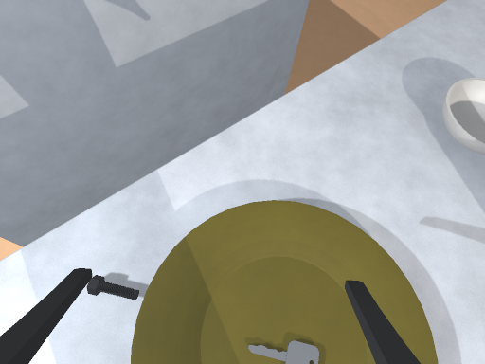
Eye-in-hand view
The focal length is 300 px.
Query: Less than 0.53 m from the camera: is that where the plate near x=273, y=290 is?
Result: yes
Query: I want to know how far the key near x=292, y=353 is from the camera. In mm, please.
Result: Around 221 mm.
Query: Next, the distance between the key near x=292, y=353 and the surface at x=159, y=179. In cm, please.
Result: My estimate is 18.3 cm.
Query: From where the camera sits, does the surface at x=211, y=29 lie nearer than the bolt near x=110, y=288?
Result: no
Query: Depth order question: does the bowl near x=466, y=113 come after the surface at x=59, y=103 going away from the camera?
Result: no
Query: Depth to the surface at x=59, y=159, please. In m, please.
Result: 0.643 m or so.
